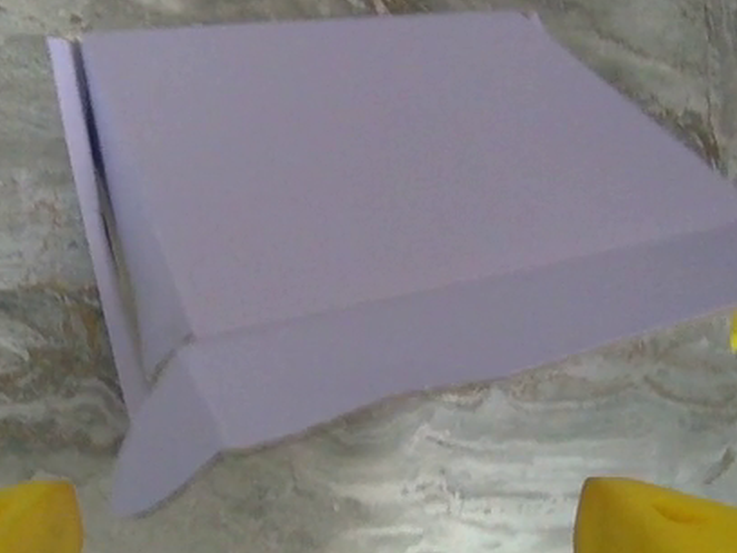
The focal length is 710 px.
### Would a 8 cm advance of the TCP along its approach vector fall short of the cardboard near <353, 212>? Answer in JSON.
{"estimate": true}

